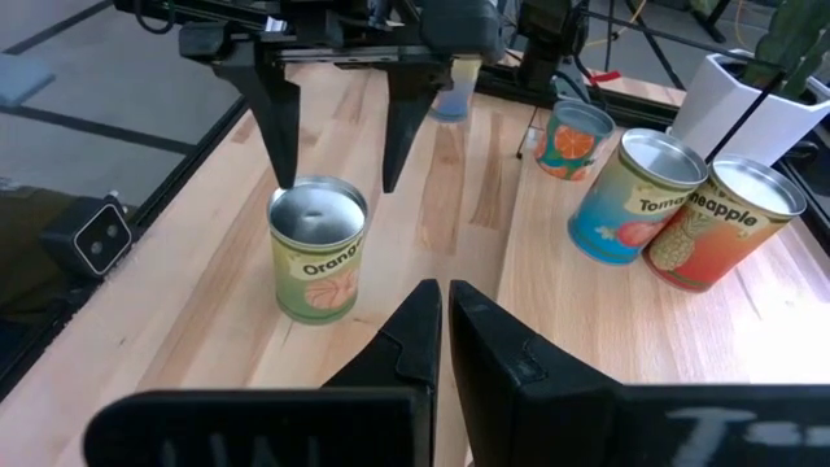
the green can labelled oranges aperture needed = 0.06 m
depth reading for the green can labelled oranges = 0.27 m
